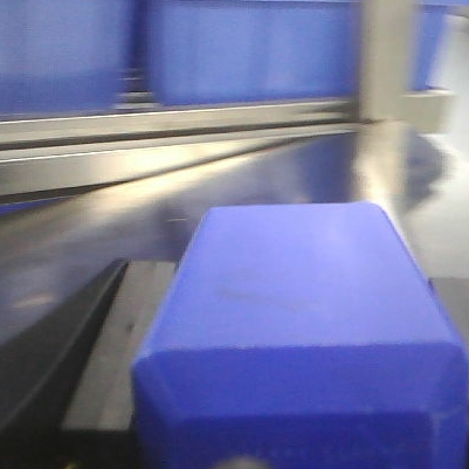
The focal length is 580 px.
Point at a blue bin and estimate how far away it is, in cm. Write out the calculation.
Position in the image: (301, 349)
Opposite edges: (140, 347), (464, 347)
Span in the image = 464 − 140 = 324 px
True span ≈ 4.2 cm
Distance from the camera = focal length × true span ÷ span in the image = 580 × 4.2 ÷ 324 = 7.5 cm
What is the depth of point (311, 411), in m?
0.070
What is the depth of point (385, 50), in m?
0.795
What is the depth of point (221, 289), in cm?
8.9
